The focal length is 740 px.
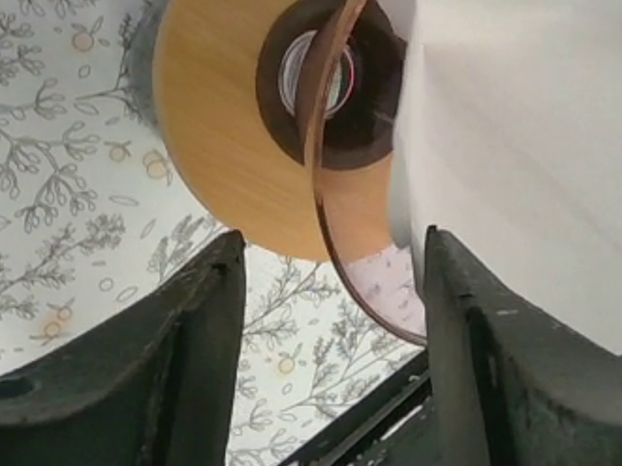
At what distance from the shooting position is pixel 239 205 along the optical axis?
232 millimetres

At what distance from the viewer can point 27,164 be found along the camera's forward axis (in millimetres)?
338

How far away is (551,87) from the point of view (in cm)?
16.6

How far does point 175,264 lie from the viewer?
378 millimetres

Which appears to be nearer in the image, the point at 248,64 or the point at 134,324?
the point at 134,324

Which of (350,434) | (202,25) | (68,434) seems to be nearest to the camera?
(68,434)

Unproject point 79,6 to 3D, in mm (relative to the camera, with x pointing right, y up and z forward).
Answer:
(-106, 104, 331)

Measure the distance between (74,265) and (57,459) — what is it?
12.51 inches

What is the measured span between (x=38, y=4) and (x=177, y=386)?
0.28m

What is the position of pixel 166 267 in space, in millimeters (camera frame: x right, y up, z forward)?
(-72, -16, 377)

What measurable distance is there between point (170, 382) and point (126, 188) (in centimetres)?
28.5

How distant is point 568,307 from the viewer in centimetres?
18.3

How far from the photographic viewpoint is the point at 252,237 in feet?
0.78

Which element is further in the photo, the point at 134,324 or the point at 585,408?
the point at 134,324

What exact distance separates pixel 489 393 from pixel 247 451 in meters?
0.35

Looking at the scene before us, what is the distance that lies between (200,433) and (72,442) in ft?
0.16

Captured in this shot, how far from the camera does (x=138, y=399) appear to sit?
0.07 m

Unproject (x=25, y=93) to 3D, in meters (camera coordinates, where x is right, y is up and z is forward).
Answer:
(-0.128, 0.063, 0.331)

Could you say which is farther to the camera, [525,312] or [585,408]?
[525,312]

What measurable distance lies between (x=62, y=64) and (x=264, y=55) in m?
0.16

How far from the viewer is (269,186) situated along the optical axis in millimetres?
230

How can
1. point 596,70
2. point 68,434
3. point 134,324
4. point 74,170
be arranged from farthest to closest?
point 74,170
point 596,70
point 134,324
point 68,434

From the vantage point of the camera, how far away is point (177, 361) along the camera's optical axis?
0.09 metres
